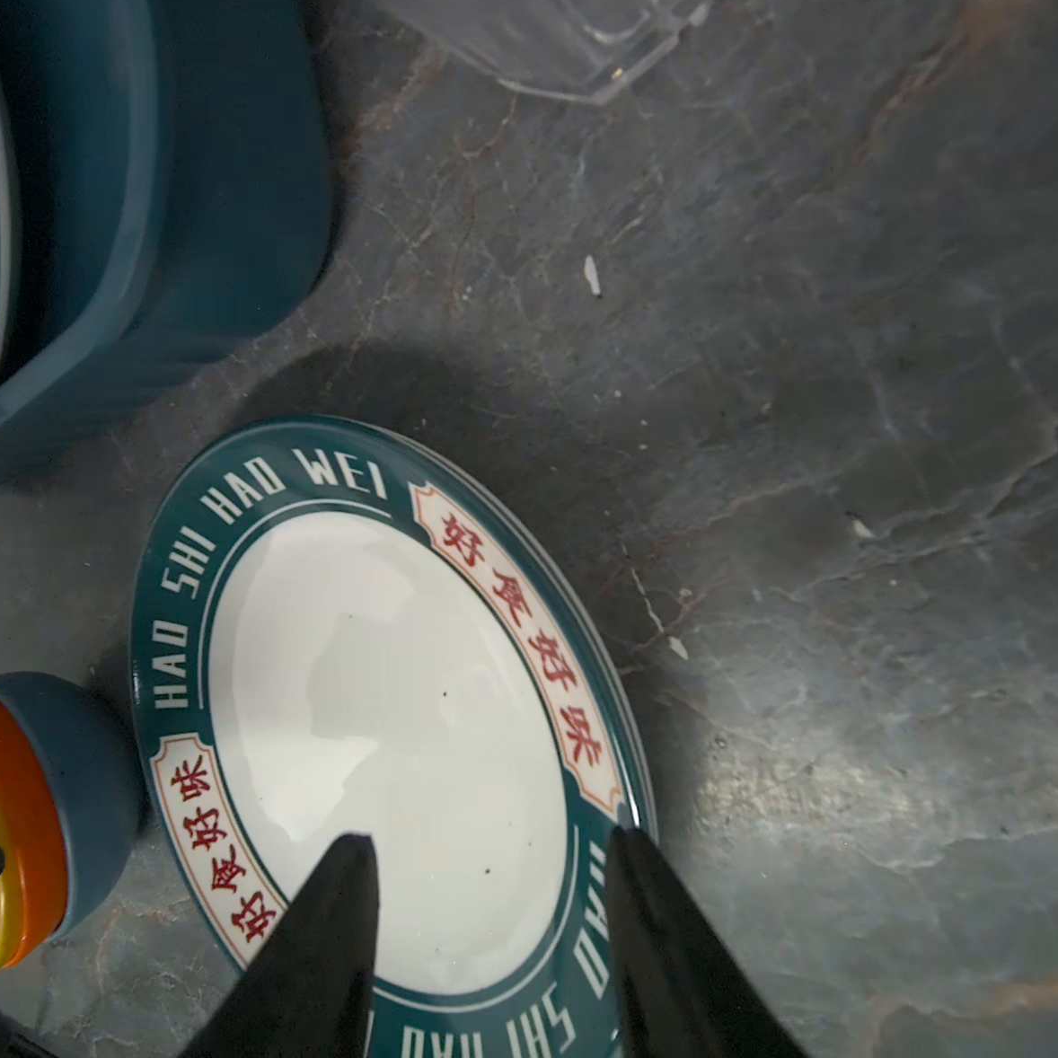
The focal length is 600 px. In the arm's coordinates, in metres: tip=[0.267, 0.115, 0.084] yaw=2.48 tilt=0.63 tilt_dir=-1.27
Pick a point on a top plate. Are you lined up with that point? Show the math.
Top plate: at (372, 674)
Going straight down, the gripper lands at: (592, 727)
Error right in the image ≈ -0.081 m
Error up in the image ≈ -0.008 m (as if seen from straight overhead; perspective puts the point's pixel above the landing spot)
Image right, in the arm's axes = (cos(yaw), sin(yaw)) = (cos(2.48), sin(2.48)) = (-0.789, 0.614)
Image up, in the arm's axes = (-sin(yaw), cos(yaw)) = (-0.614, -0.789)
Move = error right × image right + error up × image up = -0.081 × (-0.789, 0.614) + (-0.008) × (-0.614, -0.789) = (0.069, -0.043) m
New position = tip + move = (0.267, 0.115) + (0.069, -0.043) = (0.336, 0.072) m
Length of the move = √(0.069² + (-0.043)²) = 0.081 m
Lined up (within 0.02 m)? 0.081 ≥ 0.02, so no
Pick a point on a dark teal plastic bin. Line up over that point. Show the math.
Dark teal plastic bin: at (156, 79)
Going straight down, the gripper lands at: (592, 727)
Error right in the image ≈ -0.070 m
Error up in the image ≈ 0.124 m
Image right, in the arm's axes = (cos(yaw), sin(yaw)) = (cos(2.48), sin(2.48)) = (-0.789, 0.614)
Image up, in the arm's axes = (-sin(yaw), cos(yaw)) = (-0.614, -0.789)
Move = error right × image right + error up × image up = -0.070 × (-0.789, 0.614) + 0.124 × (-0.614, -0.789) = (-0.021, -0.141) m
New position = tip + move = (0.267, 0.115) + (-0.021, -0.141) = (0.246, -0.026) m
Length of the move = √((-0.021)² + (-0.141)²) = 0.143 m
Lined up to begin with (within 0.02 m)? 0.143 ≥ 0.02, so no
